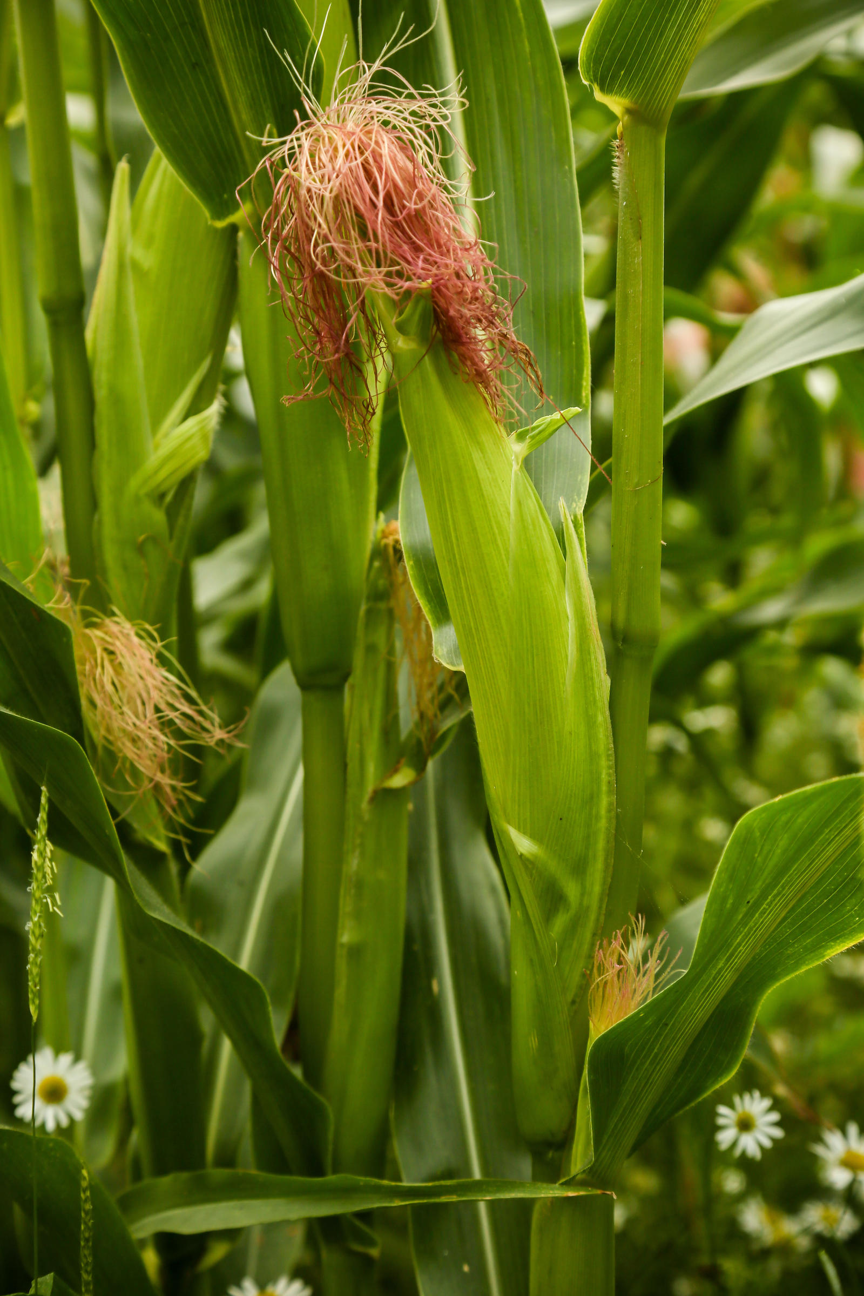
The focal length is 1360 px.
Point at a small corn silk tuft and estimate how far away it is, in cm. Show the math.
Location: (382, 240)
Opposite edges: (339, 76), (499, 415)
Apparent size = sqrt((499 - 339)^2 + (415 - 76)^2) = 375 px
Real size ≈ 11.6 cm
Distance = focal length * real size / apparent size = 1360 * 11.6 / 375 = 42.1 cm
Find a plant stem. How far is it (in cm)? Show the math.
Location: (638, 489)
Opposite edges: (625, 923), (638, 120)
Apparent size = sqrt((638 - 625)^2 + (923 - 120)^2) = 803 px
Real size ≈ 25.7 cm
Distance = focal length * real size / apparent size = 1360 * 25.7 / 803 = 43.5 cm
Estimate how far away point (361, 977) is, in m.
0.50
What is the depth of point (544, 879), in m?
0.43
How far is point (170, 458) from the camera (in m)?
0.50
